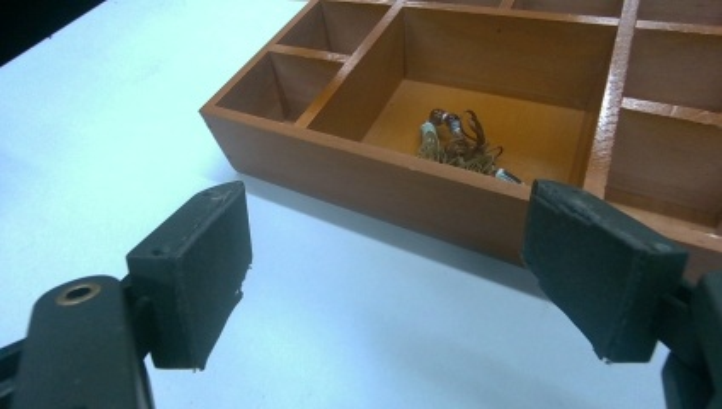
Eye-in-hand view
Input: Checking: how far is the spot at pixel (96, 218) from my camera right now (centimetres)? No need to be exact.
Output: About 24 centimetres
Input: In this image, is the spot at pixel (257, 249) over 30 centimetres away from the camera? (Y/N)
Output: N
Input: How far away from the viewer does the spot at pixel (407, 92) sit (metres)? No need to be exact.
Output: About 0.26 metres
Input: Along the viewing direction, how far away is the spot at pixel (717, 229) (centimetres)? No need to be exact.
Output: About 17 centimetres
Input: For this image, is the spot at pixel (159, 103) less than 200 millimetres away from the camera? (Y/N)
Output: N
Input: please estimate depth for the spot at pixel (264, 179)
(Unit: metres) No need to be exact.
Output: About 0.23 metres
